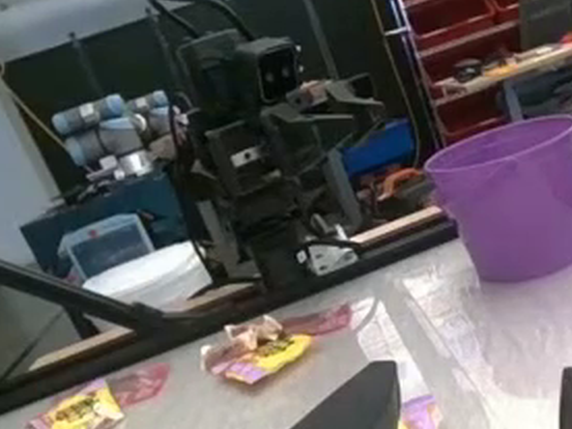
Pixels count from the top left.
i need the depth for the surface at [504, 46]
396.2 cm.
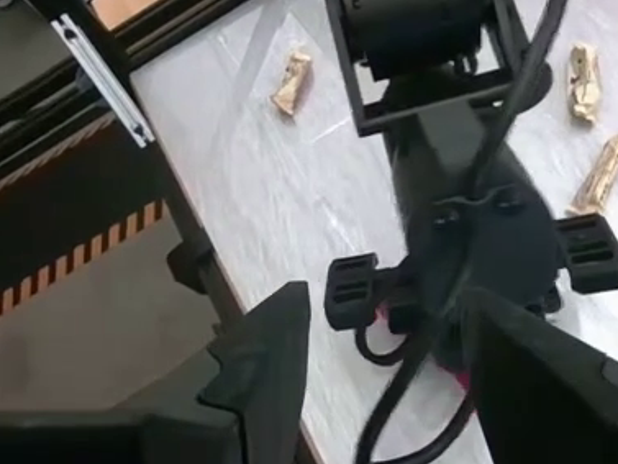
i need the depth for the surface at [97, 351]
153.5 cm.
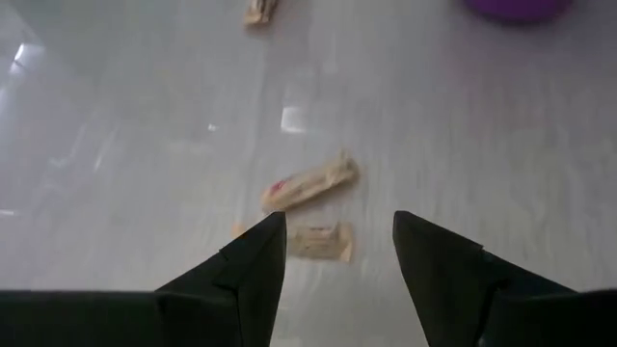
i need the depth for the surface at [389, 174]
23.7 cm.
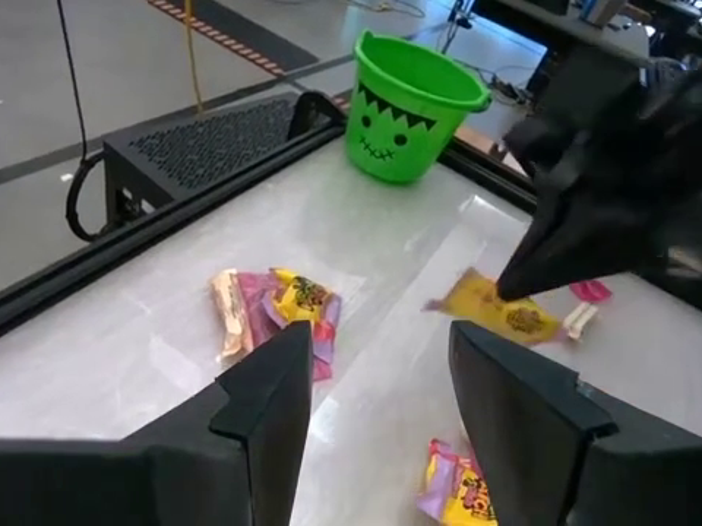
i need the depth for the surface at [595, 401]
6.9 cm.
